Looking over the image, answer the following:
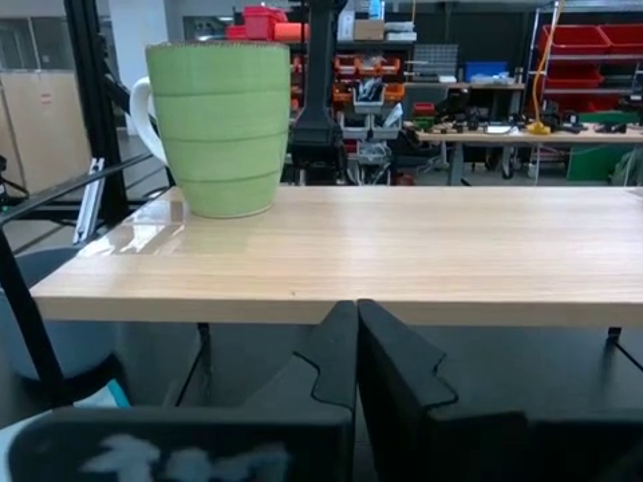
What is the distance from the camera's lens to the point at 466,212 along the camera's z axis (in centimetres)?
30.2

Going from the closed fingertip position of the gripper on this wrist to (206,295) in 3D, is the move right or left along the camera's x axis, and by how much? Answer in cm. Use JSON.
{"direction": "left", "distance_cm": 5.9}

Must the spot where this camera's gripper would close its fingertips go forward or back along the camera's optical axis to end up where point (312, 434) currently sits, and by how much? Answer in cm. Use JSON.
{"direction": "back", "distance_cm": 7.4}

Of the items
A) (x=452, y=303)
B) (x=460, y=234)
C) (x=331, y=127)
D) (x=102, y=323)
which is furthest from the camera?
(x=331, y=127)

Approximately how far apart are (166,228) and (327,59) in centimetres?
50.8

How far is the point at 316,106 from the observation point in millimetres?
698

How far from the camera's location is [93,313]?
0.193m

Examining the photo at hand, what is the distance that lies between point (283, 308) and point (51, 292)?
0.349ft

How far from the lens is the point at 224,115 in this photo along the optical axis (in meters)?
0.254

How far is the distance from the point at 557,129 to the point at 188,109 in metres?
2.648

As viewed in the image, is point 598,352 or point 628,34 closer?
point 598,352

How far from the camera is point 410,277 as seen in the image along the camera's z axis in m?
0.207

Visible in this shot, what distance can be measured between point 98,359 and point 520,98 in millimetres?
3812

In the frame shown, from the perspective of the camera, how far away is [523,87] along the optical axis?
11.184ft

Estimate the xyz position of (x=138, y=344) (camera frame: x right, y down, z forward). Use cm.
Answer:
(-18.0, 10.2, 42.1)

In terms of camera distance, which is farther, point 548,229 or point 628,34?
point 628,34

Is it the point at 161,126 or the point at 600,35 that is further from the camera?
the point at 600,35

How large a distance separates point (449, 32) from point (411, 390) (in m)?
4.067

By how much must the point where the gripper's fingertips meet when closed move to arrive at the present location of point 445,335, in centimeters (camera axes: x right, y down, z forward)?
(11.6, 7.6, 32.9)

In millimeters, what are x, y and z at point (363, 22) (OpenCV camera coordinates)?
(216, -1133, 2251)

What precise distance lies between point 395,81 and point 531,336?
2173 millimetres

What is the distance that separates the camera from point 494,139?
2323 mm

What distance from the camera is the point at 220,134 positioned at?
25.9cm

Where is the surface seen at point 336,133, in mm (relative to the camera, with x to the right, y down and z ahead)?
(24, -174, 704)

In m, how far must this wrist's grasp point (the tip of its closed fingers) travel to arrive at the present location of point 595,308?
0.133

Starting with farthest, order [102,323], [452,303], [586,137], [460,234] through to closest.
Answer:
[586,137] → [102,323] → [460,234] → [452,303]

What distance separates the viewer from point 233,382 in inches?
14.52
